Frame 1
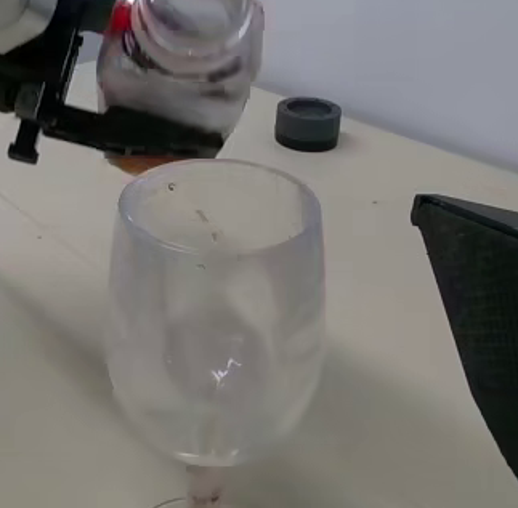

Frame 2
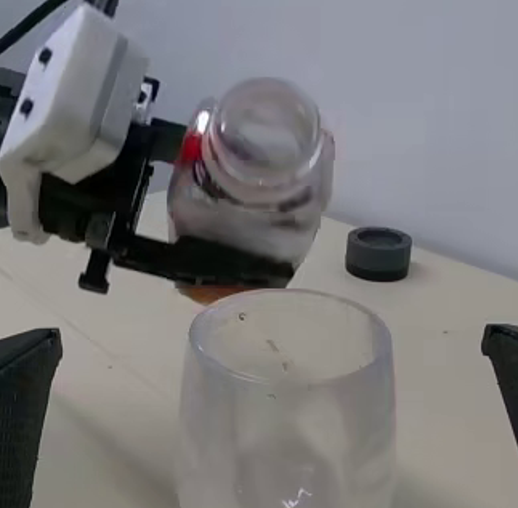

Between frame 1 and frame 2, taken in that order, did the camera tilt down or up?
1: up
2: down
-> 1: up
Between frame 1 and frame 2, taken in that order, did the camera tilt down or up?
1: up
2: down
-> 1: up
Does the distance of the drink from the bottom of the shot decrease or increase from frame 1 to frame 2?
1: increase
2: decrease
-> 2: decrease
